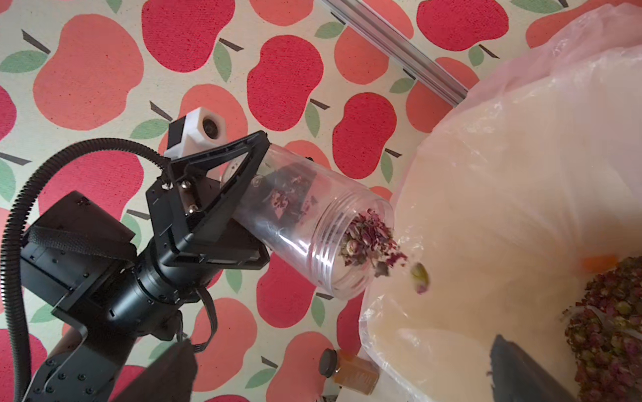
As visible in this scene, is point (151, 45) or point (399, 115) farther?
point (399, 115)

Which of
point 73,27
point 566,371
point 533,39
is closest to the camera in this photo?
point 566,371

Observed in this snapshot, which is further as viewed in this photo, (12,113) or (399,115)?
(399,115)

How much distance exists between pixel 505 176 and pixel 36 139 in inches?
27.68

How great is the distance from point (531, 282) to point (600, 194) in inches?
4.26

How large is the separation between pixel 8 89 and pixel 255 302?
0.546 m

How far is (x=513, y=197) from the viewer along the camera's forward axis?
0.284 m

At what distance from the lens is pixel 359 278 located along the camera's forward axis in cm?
20.5

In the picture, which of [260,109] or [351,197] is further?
[260,109]

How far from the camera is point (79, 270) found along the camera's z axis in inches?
9.66

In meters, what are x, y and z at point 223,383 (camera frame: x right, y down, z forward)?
(-0.198, 0.349, 0.736)

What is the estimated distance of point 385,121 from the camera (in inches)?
28.60

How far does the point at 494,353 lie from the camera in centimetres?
9.5

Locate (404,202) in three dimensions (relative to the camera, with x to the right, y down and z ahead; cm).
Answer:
(7.9, 0.0, 30.6)

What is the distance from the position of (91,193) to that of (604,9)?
72.5 cm

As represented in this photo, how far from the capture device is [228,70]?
2.067 feet

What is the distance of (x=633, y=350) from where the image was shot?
0.978 ft

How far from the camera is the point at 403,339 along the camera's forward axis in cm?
24.6

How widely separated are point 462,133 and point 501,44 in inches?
15.73

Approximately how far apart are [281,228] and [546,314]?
313 mm

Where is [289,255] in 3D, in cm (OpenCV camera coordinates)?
(-1.9, 3.1, 21.5)

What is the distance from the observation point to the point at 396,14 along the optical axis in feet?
2.074

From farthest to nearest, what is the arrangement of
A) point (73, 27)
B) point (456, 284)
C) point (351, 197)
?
point (73, 27), point (456, 284), point (351, 197)
